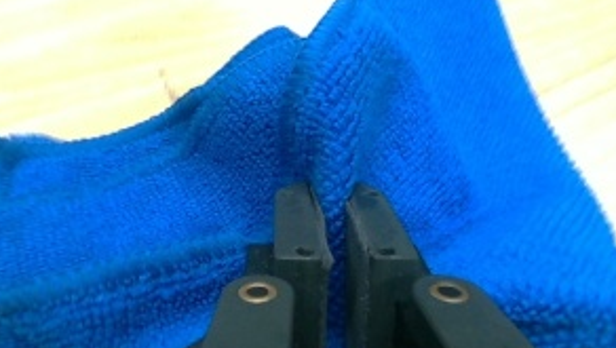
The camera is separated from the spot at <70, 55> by 7in.
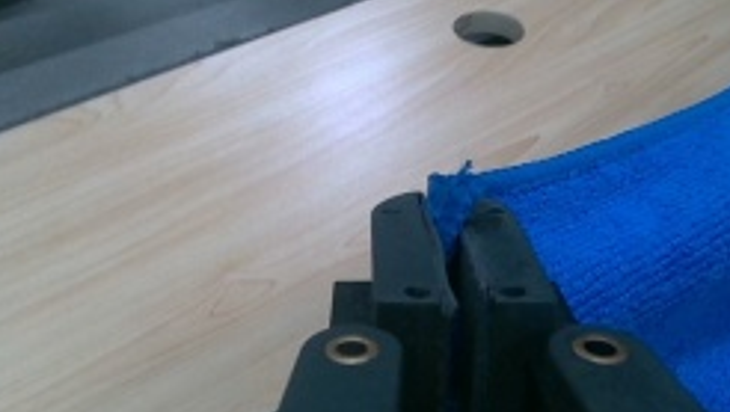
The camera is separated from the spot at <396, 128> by 14in.
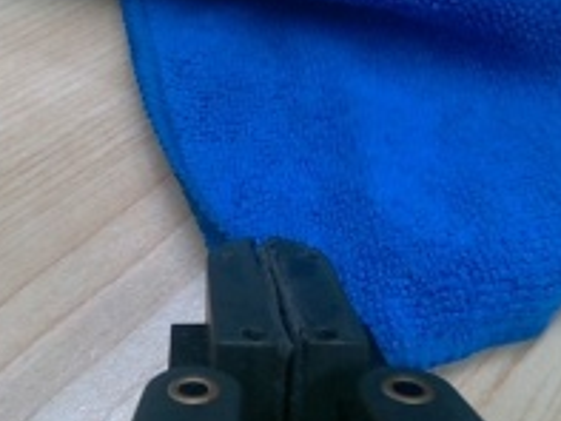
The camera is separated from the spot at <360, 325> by 3in.
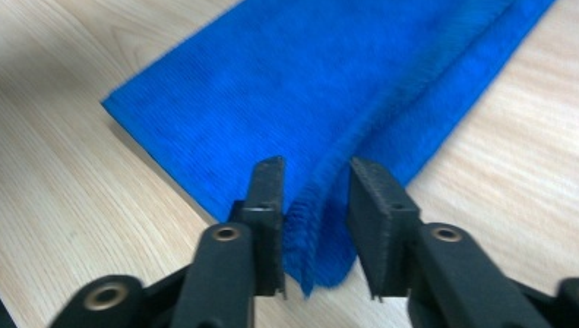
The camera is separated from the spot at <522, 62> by 7in.
